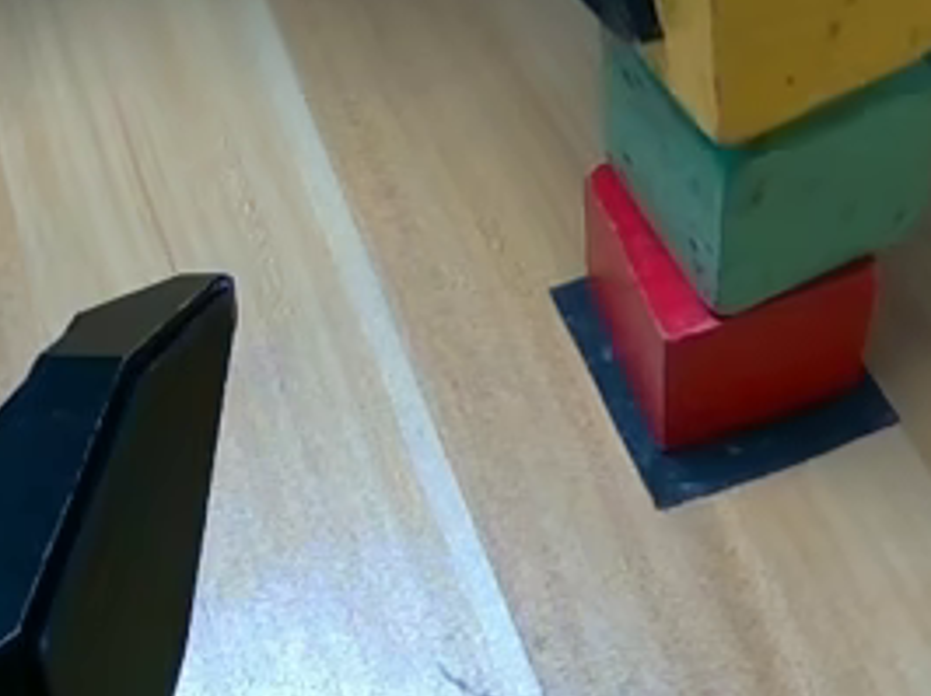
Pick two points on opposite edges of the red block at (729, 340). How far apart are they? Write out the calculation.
True size ≈ 5.2 cm
Edge pixels: (588, 289), (855, 385)
Size in pixels = √((855 − 588)² + (385 − 289)²) = 284 px
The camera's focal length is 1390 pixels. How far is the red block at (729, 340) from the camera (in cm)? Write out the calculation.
Depth = focal length × true size / size in pixels = 1390 × 5.2 / 284 = 25.5 cm
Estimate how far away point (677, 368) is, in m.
0.233
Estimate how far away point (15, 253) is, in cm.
29.1
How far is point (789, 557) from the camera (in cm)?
23.9
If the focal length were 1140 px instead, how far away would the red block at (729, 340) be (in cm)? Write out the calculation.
Depth = focal length × true size / size in pixels = 1140 × 5.2 / 284 = 20.9 cm
